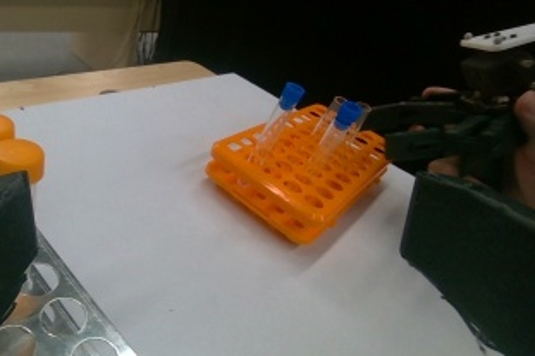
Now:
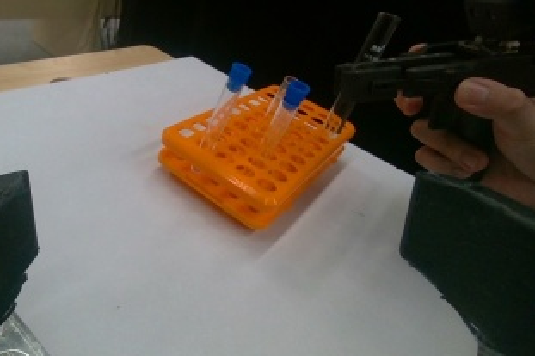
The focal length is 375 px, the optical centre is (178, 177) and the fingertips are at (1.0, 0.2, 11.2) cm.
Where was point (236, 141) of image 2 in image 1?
[283, 158]
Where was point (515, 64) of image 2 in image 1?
out of view
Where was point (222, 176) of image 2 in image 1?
[270, 190]
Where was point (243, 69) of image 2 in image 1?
[296, 89]
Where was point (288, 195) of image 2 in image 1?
[334, 212]
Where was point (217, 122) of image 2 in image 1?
[265, 139]
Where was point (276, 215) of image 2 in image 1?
[321, 231]
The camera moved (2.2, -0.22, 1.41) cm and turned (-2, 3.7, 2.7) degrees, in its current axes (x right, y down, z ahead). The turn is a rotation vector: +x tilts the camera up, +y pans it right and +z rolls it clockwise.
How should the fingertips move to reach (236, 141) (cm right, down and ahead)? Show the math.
In image 1: (283, 158)
Lens distortion: small
Without the rotation = (283, 158) rotated by (2, -3.7, -2.7) degrees = (256, 141)
Shift in x = 256 - 236 = 20 px
Pixels from centre = 256 - 178 = 78 px
Depth = (focal length × move right - pixels from centre × move ahead) / shift = (375 × 2.2 - 78 × 1.41) / 20 = (825 - 109.98) / 20 = 715.02 / 20 = 35.8 cm
Right of the camera = (x - centre x) × depth / focal length = (236 - 178) × 35.8 / 375 = 5.5 cm
Down from the camera = (y - centre y) × depth / focal length = (141 - 177) × 35.8 / 375 = -3.4 cm
From the fingertips = (right, down, depth) - fingertips = (5.5, -3.4, 35.8) - (1.0, 0.2, 11.2) = (4.5, -3.6, 24.6) cm
Between the fingers? no
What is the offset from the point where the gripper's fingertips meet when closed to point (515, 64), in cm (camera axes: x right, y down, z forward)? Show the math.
In image 1: out of view, so can't triangulate
Estimated depth ≈ 24.3 cm
Right of the camera ≈ 22.1 cm
Down from the camera ≈ -7.4 cm
From the fingertips = (right, down, depth) - fingertips = (22.1, -7.4, 24.3) - (1.0, 0.2, 11.2) = (21.1, -7.6, 13.1) cm
Between the fingers? no
